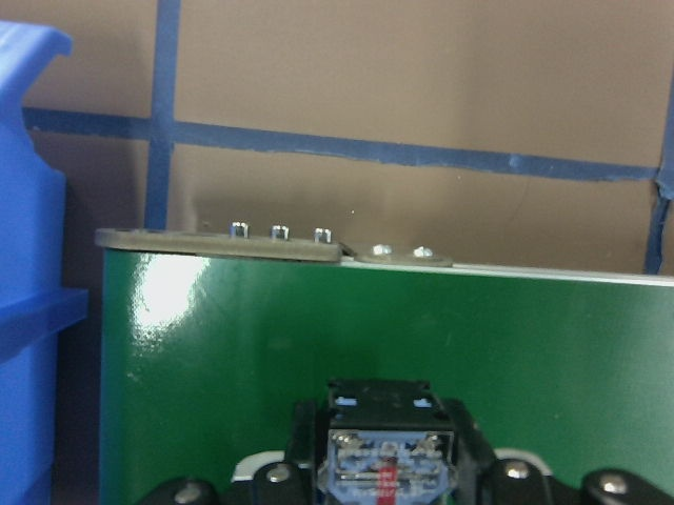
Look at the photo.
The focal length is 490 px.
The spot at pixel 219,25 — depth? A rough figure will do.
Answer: ~9 in.
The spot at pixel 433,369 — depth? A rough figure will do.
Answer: ~7 in.
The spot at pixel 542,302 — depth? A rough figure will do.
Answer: ~7 in.
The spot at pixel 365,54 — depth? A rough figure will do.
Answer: ~9 in.
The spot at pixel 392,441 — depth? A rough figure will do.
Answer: ~5 in.
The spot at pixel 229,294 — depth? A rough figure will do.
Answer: ~6 in.
